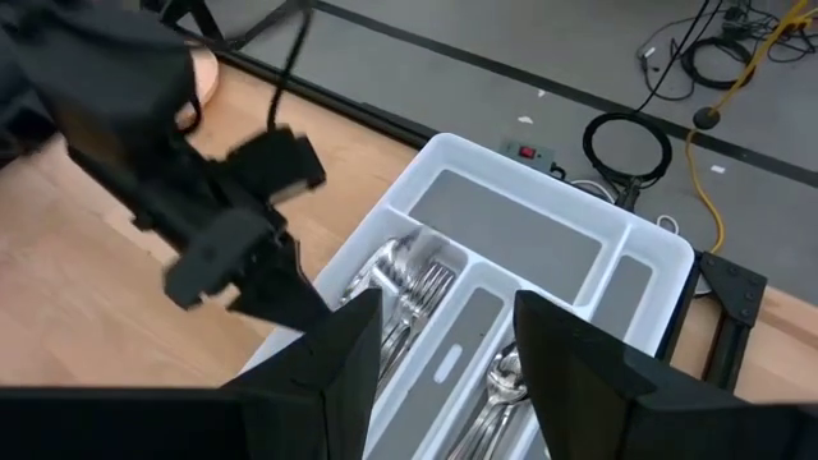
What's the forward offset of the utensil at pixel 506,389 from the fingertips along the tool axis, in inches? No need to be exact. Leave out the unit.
8

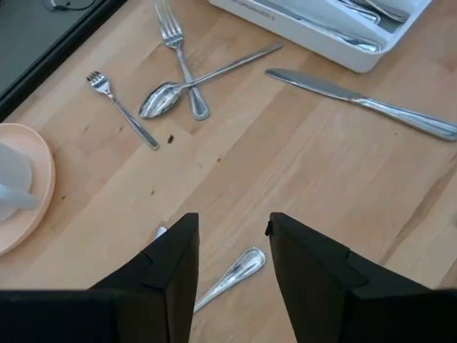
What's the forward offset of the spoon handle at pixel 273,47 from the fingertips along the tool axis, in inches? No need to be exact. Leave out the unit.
13

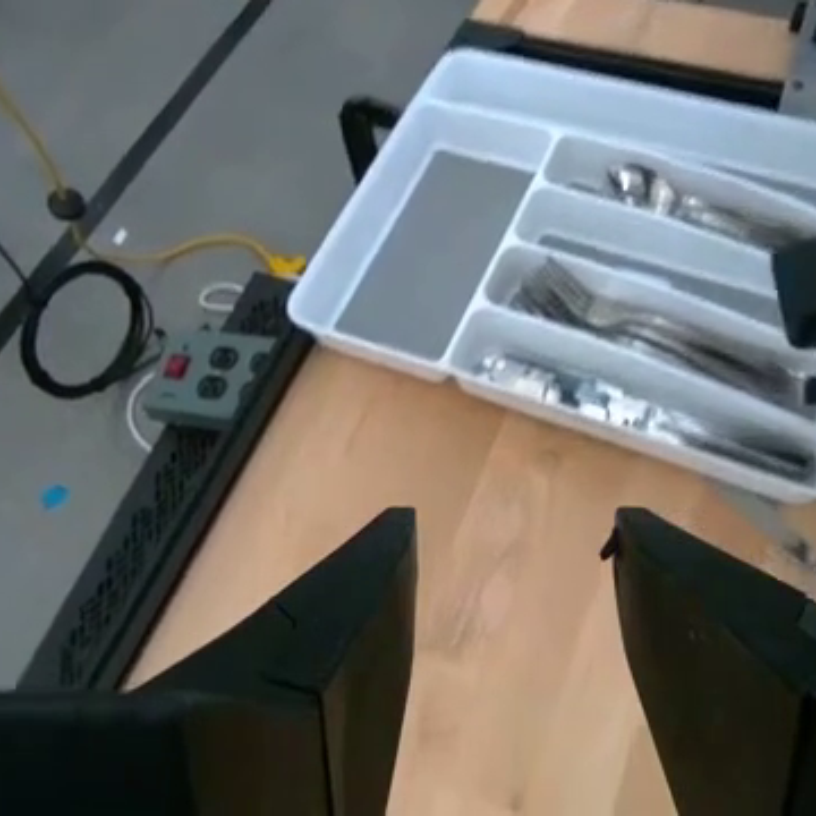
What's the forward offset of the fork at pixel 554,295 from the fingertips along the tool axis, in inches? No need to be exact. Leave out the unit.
17

